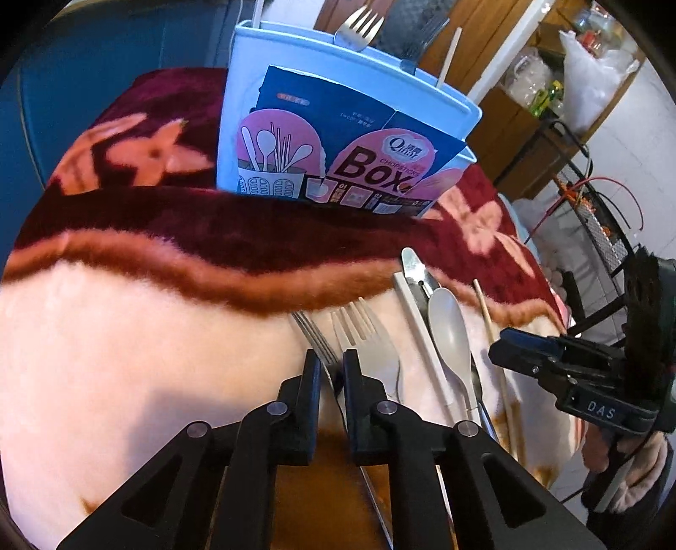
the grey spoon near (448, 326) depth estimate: 15.1 cm.
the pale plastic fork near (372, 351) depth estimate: 13.3 cm.
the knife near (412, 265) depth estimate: 17.2 cm.
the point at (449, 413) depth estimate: 13.1 cm.
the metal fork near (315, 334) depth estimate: 13.1 cm.
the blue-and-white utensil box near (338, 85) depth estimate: 9.3 cm.
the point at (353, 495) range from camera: 9.7 cm.
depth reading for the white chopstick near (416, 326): 14.9 cm.
